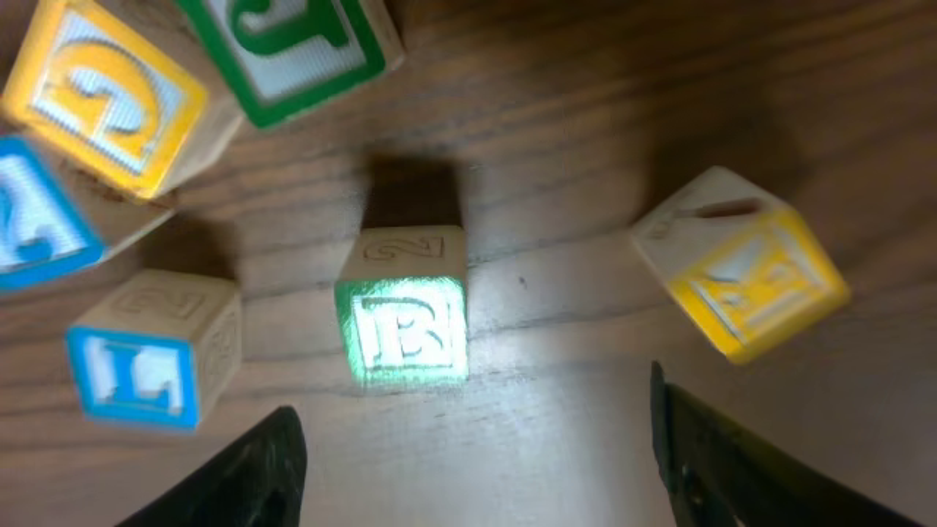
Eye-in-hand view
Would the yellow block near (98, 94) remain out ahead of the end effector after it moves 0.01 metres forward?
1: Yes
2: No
1

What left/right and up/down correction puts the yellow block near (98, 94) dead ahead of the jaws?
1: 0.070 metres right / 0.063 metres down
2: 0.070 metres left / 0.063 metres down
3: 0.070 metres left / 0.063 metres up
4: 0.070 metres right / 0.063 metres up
3

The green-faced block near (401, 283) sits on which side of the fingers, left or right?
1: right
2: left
2

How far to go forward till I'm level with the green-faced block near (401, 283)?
0.026 metres.

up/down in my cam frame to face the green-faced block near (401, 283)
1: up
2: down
1

